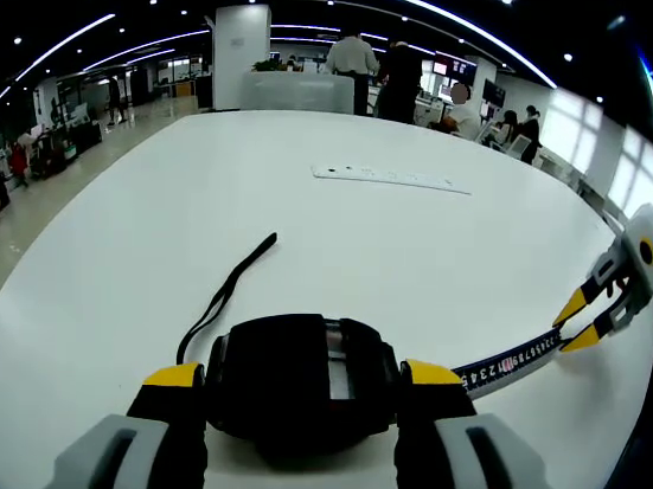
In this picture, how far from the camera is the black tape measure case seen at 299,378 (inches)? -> 2.7
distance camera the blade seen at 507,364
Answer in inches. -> 5.9
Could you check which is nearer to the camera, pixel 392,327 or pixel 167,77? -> pixel 392,327
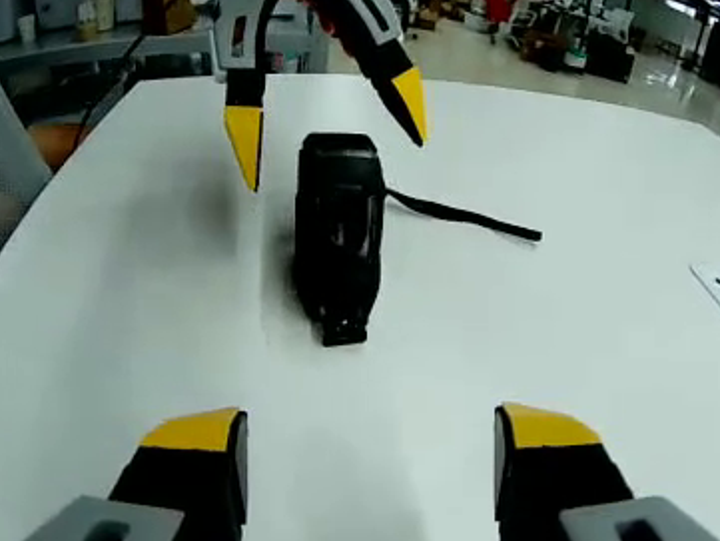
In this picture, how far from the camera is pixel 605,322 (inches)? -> 9.8
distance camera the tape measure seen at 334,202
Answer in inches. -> 7.8
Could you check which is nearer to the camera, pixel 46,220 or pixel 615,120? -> pixel 46,220
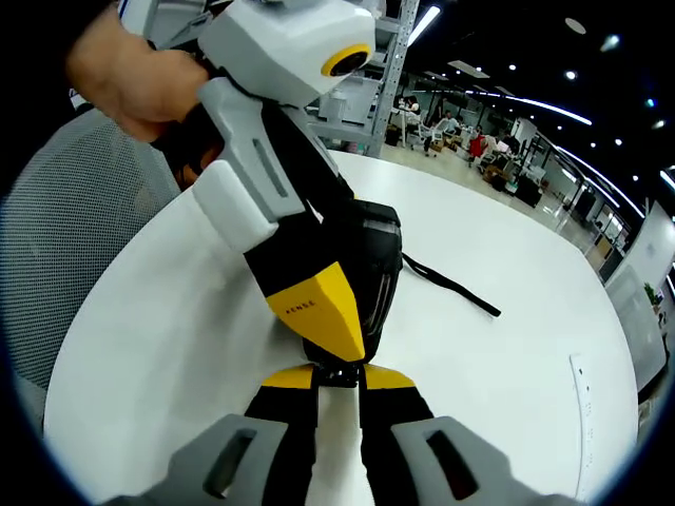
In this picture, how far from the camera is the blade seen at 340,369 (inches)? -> 4.7
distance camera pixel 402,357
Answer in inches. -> 5.8
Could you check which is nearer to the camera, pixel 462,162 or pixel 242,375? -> pixel 242,375
